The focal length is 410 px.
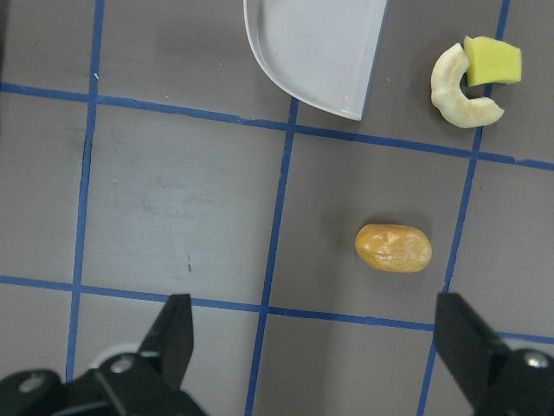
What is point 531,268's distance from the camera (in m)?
0.544

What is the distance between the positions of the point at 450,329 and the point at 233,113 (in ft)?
1.336

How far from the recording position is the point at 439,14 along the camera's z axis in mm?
491

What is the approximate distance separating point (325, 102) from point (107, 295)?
0.365 m

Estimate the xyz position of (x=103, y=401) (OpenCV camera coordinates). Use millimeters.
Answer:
(-41, 44, 91)

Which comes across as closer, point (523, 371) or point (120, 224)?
point (523, 371)

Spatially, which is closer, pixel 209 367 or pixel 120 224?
pixel 120 224

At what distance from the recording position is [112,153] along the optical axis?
48.9 cm

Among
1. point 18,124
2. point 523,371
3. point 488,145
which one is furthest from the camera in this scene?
point 488,145

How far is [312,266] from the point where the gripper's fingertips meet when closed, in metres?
0.368

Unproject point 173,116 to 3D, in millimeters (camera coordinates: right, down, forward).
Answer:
(-133, -108, 487)

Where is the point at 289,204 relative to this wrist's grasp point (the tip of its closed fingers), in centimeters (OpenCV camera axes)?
(-0.5, -4.1, 35.2)

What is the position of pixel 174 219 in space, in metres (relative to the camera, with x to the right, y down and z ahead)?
(-0.137, 0.017, 0.505)

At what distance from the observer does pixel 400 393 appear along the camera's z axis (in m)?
0.558

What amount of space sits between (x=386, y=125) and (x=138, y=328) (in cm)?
40.8

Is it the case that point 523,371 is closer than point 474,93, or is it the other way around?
point 523,371

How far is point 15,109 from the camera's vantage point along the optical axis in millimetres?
475

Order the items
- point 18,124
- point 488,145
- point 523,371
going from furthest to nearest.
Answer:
point 488,145
point 18,124
point 523,371

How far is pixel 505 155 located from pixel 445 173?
3.21 inches

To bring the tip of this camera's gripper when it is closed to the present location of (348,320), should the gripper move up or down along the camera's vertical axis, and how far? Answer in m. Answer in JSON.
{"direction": "down", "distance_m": 0.113}

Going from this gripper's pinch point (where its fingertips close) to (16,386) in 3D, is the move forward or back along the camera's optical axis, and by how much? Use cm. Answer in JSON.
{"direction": "back", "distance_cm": 7.1}

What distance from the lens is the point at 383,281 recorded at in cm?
53.3

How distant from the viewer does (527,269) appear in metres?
0.544

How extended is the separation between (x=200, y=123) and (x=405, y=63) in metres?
0.261

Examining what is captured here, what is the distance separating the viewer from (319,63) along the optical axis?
485 millimetres

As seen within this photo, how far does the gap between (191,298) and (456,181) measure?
0.372 meters

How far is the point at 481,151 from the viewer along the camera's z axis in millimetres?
518
